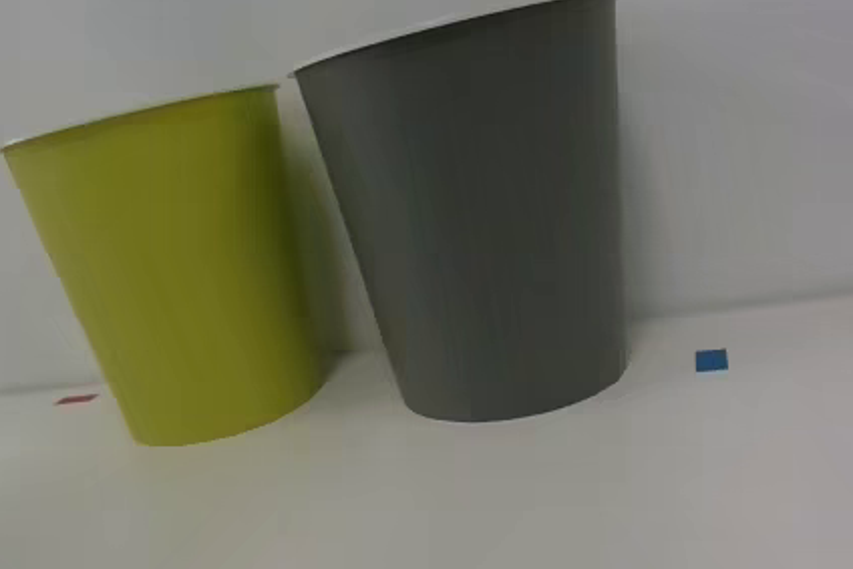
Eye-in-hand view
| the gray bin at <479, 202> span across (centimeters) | 16.2 |
